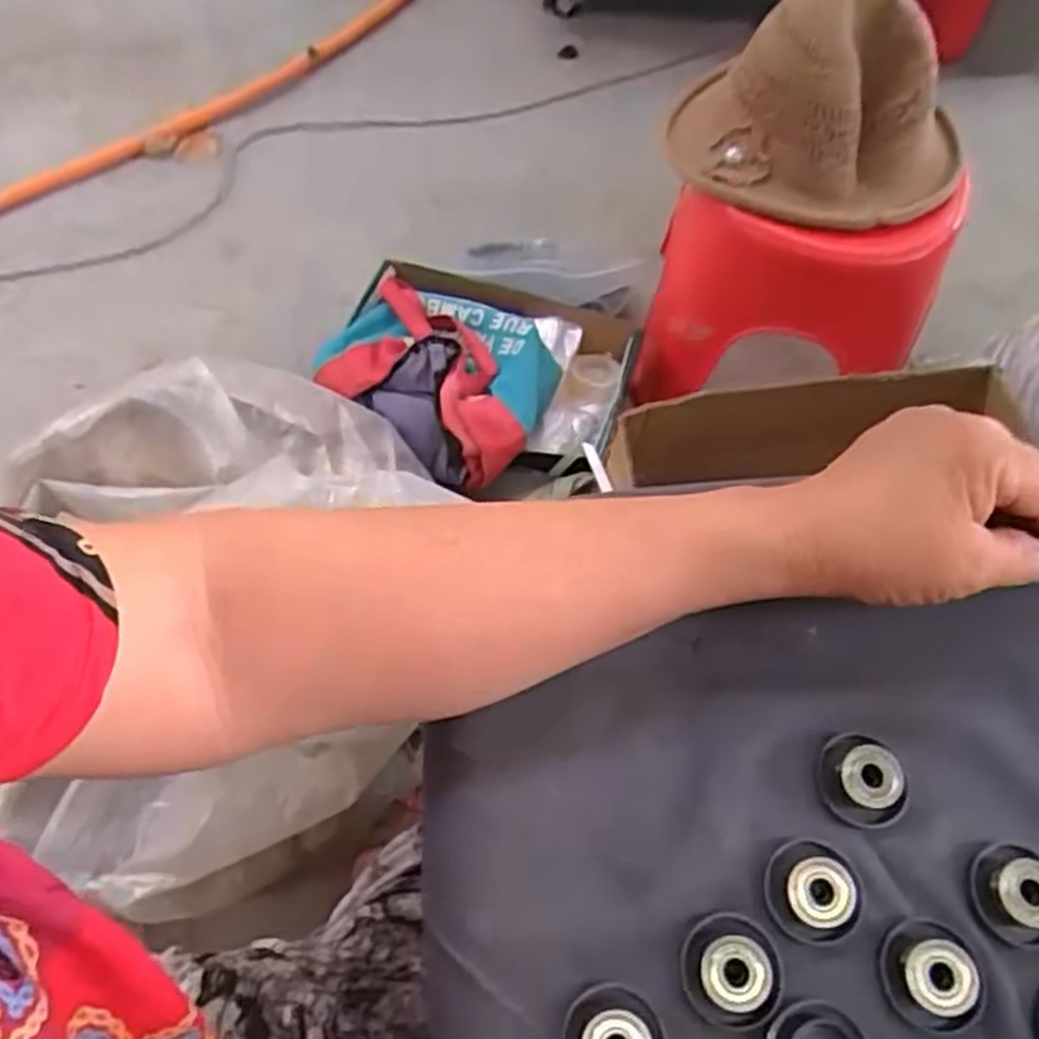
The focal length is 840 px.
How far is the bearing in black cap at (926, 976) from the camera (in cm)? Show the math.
Opposite edges: (932, 921), (932, 1031)
Physical size ≈ 3.6 cm
Size in pixels = 1031 − 921 = 110 px
Depth = focal length × physical size / size in pixels = 840 × 3.6 / 110 = 27.5 cm
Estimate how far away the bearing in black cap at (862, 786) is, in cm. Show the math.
Opposite edges: (862, 735), (862, 826)
Physical size ≈ 3.3 cm
Size in pixels = 826 − 735 = 91 px
Depth = focal length × physical size / size in pixels = 840 × 3.3 / 91 = 30.5 cm
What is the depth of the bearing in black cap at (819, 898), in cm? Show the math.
Opposite edges: (812, 842), (812, 943)
Physical size ≈ 3.5 cm
Size in pixels = 943 − 842 = 101 px
Depth = focal length × physical size / size in pixels = 840 × 3.5 / 101 = 29.1 cm
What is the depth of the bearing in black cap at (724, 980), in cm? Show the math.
Opposite edges: (731, 914), (731, 1029)
Physical size ≈ 3.8 cm
Size in pixels = 1029 − 914 = 115 px
Depth = focal length × physical size / size in pixels = 840 × 3.8 / 115 = 27.8 cm
